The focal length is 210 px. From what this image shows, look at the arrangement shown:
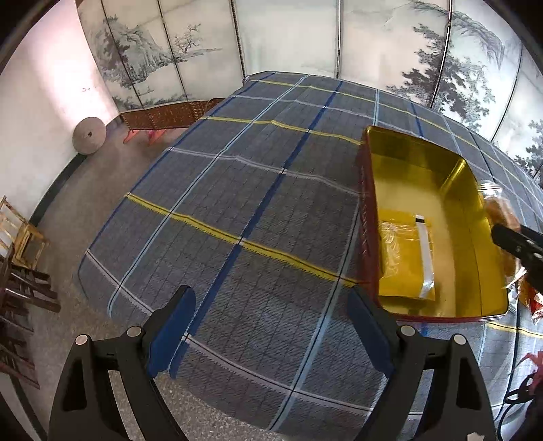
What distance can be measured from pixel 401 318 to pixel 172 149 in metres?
0.381

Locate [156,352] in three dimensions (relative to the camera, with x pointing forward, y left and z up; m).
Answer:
(0.061, 0.043, -0.046)

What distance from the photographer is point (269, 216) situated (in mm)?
222

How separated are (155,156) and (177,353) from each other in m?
1.644

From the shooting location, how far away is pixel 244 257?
0.199m

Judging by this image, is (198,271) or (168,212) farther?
(168,212)

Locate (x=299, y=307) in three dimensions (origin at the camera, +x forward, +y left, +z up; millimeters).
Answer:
(170, -25, -66)

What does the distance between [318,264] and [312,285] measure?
0.022 m

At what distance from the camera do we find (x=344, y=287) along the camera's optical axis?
6.92 inches

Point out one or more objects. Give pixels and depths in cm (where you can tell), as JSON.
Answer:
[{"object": "tin", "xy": [475, 217]}, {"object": "floor", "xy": [102, 190], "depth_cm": 129.9}]

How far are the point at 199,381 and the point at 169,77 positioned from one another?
5.188 ft

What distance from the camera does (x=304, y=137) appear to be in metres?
0.295

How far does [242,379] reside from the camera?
13.9 cm

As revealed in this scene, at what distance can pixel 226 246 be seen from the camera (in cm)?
20.6

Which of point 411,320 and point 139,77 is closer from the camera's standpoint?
point 411,320

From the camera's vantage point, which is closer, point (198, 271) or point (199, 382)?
point (199, 382)

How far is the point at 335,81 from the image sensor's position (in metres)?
0.445

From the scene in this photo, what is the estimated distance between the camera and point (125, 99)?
4.012 feet
